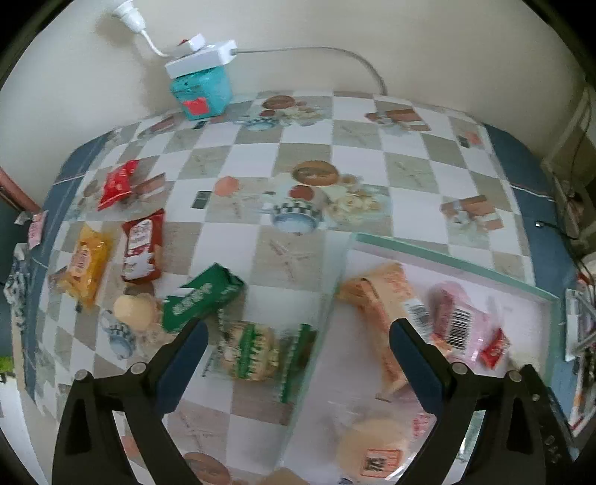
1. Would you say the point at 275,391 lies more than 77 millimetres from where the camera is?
Yep.
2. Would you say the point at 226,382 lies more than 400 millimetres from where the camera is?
Nope.
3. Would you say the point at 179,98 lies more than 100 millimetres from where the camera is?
Yep.
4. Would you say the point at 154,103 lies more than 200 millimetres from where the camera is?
Yep.
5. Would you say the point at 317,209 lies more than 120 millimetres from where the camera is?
Yep.
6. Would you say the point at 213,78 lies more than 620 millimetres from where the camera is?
Nope.
